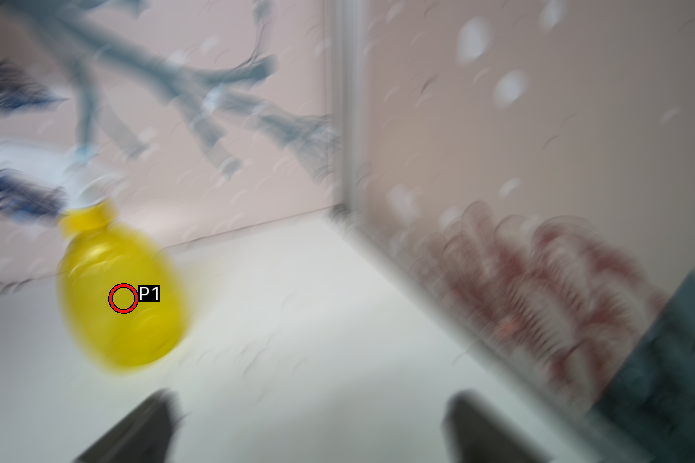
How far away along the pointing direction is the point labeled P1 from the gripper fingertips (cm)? 12.6 cm
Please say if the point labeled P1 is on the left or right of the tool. left
